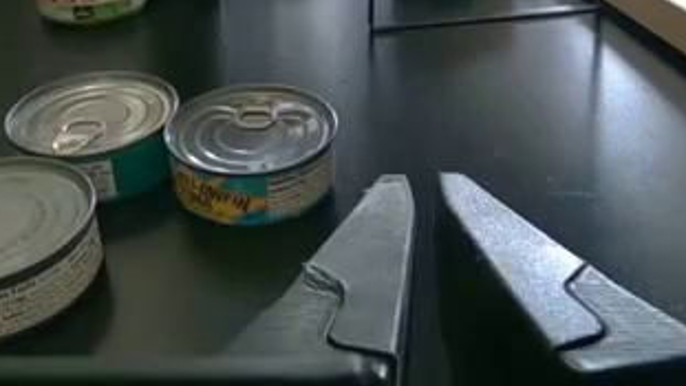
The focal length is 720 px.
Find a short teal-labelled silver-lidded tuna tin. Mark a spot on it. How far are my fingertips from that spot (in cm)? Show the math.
Where the fingertips would meet: pixel (435, 217), depth ≈ 10.9 cm
Short teal-labelled silver-lidded tuna tin: pixel (89, 120), depth ≈ 35.7 cm
Forward = object depth − fingertip depth = 35.7 − 10.9 = 24.8 cm
Right of the fingertips ≈ -14.9 cm
Down from the fingertips ≈ -0.6 cm
Total distance = √(forward² + right² + down²) = √(24.8² + (-14.9)² + (-0.6)²) = 28.9 cm
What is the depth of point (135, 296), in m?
0.290
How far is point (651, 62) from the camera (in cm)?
49.1
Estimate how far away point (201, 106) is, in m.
0.358
